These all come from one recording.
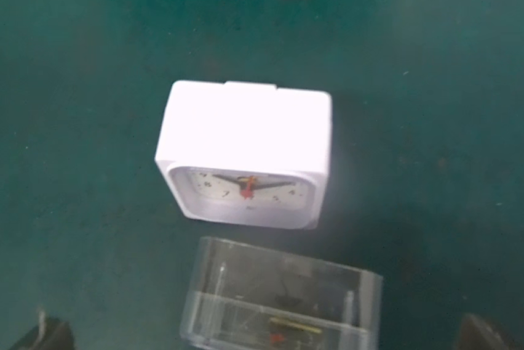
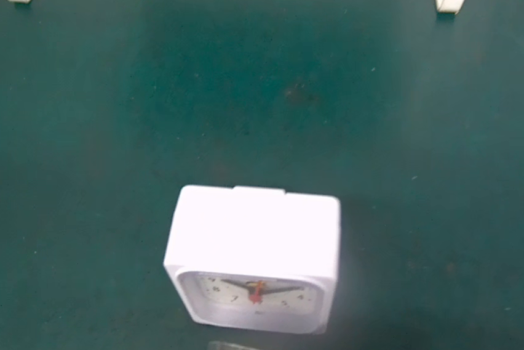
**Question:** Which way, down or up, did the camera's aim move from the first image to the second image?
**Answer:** up

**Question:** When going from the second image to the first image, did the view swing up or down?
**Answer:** down

